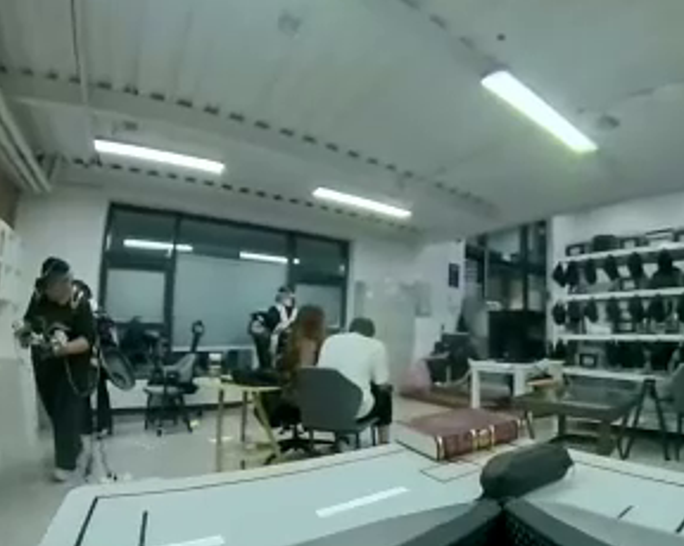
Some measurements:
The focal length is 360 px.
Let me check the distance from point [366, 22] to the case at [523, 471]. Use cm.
253.8cm
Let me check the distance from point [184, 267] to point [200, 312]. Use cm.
60.4cm
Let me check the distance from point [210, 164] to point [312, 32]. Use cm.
170.9cm
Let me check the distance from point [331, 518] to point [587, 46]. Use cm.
269.3cm
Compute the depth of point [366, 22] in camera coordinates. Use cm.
213.4cm
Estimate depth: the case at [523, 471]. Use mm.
391mm
